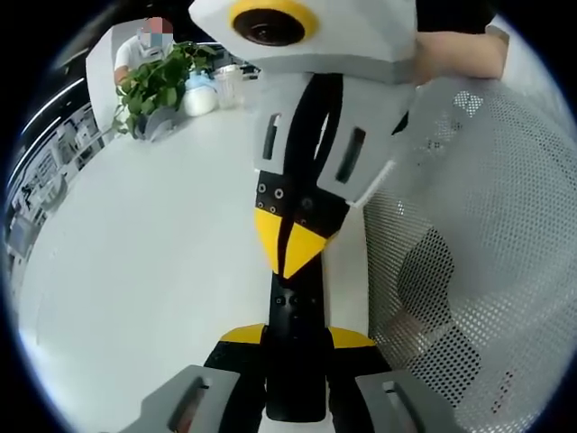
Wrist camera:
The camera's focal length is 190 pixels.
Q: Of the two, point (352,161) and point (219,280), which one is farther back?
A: Farther: point (219,280)
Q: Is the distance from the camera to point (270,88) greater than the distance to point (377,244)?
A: no
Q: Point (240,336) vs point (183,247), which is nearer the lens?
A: Point (240,336) is closer to the camera.
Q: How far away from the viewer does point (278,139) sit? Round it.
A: That's 9 cm.
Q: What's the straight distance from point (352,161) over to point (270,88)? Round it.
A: About 6 cm, straight-line.
